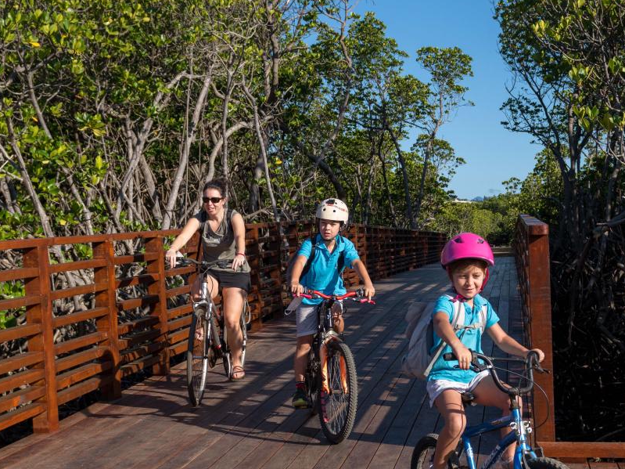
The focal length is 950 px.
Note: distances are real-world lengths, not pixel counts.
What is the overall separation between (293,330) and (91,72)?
3.65 meters

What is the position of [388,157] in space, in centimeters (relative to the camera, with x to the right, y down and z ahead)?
(264, -265, 3281)

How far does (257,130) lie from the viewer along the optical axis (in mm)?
14283

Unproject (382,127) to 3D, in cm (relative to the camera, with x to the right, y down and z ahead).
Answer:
(199, -302, 2674)

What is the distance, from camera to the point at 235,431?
5760 mm

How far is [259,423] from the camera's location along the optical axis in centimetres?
595

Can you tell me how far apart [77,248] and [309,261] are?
4401 millimetres

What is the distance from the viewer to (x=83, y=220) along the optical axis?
33.1 feet

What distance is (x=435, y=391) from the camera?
11.4ft

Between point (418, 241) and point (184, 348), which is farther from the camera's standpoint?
point (418, 241)

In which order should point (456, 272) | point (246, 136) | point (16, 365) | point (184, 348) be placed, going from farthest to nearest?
point (246, 136)
point (184, 348)
point (16, 365)
point (456, 272)

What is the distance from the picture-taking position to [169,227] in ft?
39.1

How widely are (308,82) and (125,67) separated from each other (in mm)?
7091

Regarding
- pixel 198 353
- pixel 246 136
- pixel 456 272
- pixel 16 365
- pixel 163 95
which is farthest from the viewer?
pixel 246 136

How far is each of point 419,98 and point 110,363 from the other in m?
21.4

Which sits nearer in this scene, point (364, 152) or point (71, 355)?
point (71, 355)

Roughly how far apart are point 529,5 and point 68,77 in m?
5.09

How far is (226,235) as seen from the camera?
6.71m

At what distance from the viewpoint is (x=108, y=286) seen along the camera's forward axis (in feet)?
22.4

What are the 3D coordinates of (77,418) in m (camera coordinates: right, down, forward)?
(-1.47, 1.18, 6.36)

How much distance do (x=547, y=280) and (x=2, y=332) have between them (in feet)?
9.80

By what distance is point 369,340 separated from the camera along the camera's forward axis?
367 inches

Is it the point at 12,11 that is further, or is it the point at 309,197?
the point at 309,197
